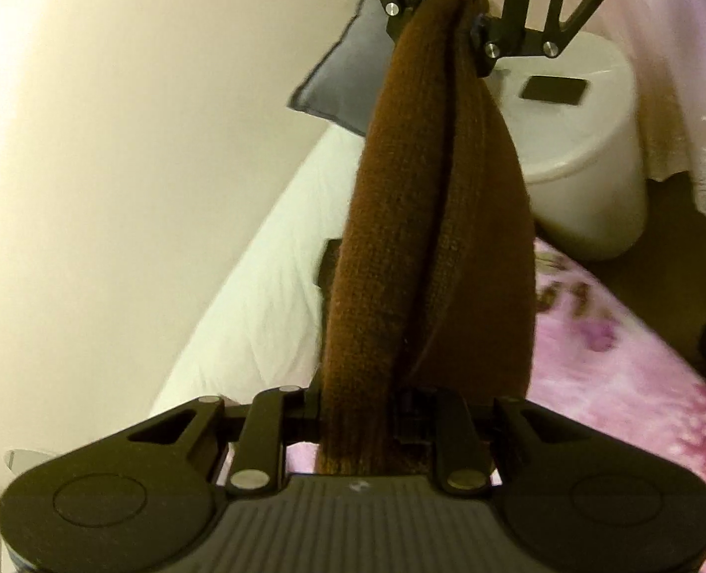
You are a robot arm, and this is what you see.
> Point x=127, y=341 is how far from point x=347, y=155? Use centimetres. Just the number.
77.7
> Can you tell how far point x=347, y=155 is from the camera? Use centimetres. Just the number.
71.9
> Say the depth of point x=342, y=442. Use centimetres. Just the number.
10.1
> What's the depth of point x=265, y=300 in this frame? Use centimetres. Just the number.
79.0
